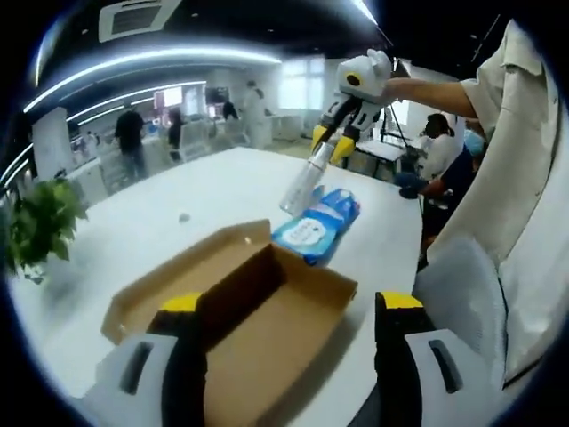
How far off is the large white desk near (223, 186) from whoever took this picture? approximately 69.1 centimetres
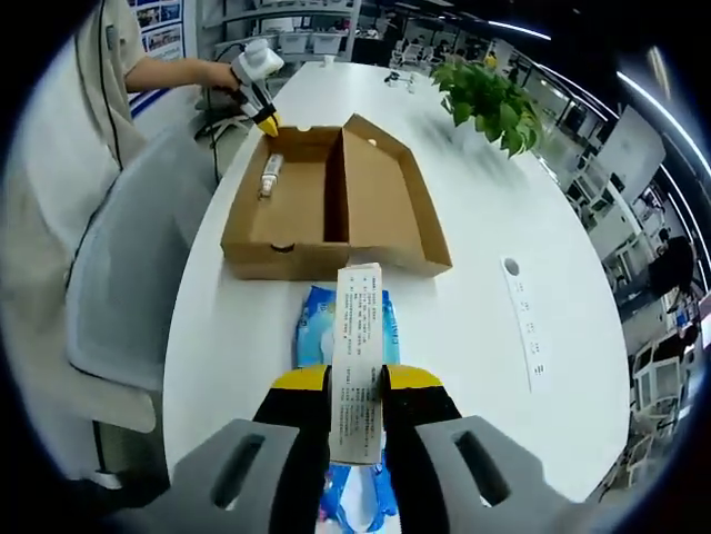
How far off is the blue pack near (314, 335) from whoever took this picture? approximately 25.7 centimetres
